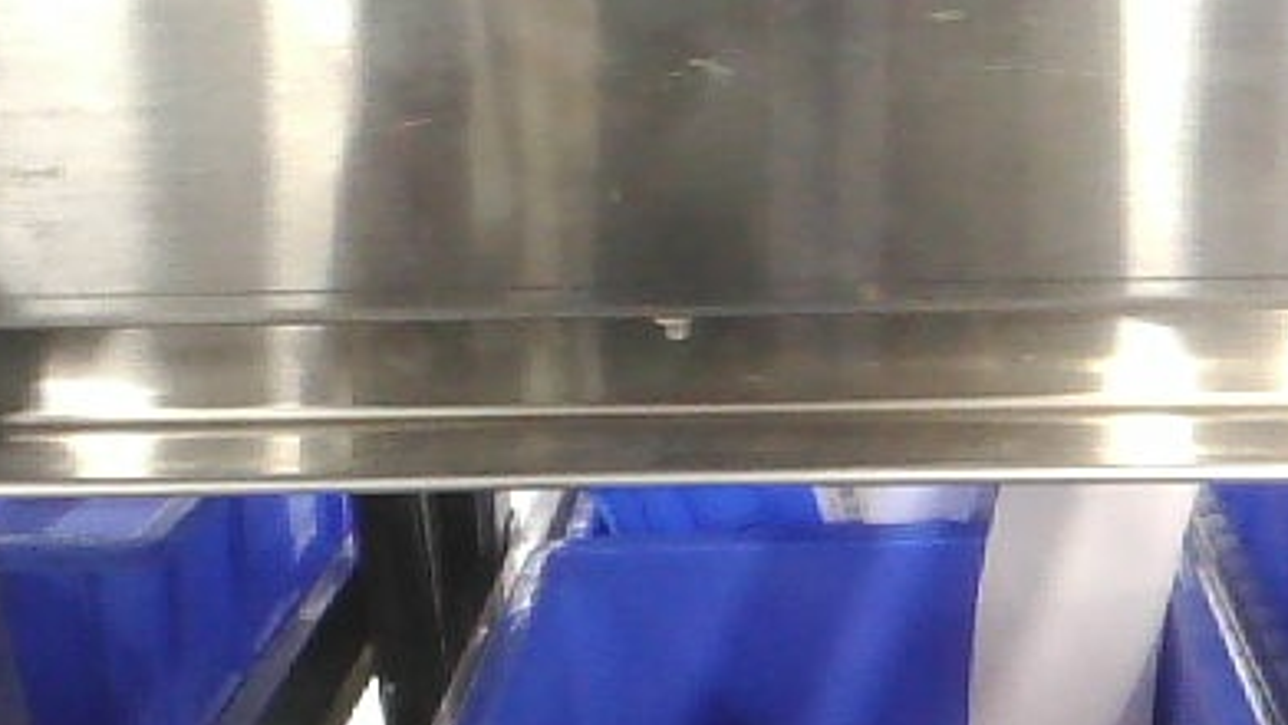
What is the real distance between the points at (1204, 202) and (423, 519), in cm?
106.6
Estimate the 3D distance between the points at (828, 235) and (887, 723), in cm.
68.4
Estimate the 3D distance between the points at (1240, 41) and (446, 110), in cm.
12.6
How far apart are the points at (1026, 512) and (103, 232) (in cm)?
65.2
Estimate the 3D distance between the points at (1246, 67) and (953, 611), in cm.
66.0
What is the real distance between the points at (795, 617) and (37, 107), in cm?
67.2
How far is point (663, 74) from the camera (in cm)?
25.7
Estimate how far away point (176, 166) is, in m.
0.260
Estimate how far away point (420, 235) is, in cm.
26.2
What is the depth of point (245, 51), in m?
0.255
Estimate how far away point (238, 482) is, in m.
0.276
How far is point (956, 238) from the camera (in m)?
0.263
